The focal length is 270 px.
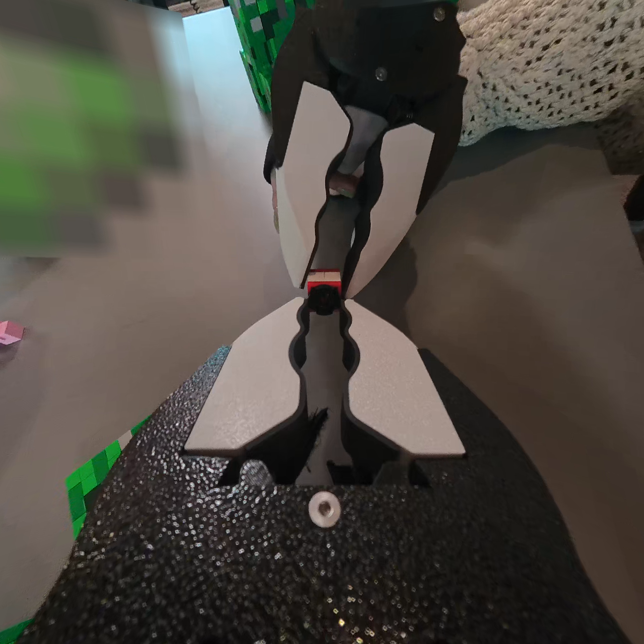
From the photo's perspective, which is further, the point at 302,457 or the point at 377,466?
the point at 302,457

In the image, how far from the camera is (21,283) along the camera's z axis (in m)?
0.264

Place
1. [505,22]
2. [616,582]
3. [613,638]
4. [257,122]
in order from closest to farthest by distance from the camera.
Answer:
[613,638]
[616,582]
[505,22]
[257,122]

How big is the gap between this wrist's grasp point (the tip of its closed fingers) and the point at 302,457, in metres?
0.083

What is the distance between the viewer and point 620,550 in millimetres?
107

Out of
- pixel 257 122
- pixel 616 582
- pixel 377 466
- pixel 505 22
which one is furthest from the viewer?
pixel 257 122

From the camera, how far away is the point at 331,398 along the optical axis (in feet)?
0.514

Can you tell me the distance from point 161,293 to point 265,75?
0.225 meters

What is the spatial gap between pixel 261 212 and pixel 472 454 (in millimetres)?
238

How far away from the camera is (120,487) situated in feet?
0.183

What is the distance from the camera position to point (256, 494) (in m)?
0.051

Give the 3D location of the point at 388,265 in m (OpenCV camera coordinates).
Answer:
(0.047, -0.039, 0.190)

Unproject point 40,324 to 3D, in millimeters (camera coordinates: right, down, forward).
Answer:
(-243, 2, 233)

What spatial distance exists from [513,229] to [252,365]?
0.641 ft

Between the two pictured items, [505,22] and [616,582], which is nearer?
[616,582]

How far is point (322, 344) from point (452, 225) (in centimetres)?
12.8

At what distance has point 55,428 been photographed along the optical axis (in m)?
0.184

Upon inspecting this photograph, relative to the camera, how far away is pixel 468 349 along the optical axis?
15.4cm

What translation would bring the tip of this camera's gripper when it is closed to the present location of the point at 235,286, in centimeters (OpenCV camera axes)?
(-6.8, -1.8, 6.5)

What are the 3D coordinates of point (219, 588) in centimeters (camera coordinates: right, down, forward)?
(-1.5, 4.0, 4.1)

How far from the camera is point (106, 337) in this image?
21.1 centimetres

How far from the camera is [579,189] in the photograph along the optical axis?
18.7cm

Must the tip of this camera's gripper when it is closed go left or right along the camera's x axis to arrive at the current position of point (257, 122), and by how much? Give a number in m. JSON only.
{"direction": "left", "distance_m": 0.076}

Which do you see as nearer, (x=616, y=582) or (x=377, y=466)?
(x=377, y=466)

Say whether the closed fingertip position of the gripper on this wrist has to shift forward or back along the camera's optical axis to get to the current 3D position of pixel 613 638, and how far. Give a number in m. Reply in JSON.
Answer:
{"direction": "back", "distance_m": 0.104}

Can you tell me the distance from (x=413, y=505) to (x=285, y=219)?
0.393ft

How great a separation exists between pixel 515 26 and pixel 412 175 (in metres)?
0.162
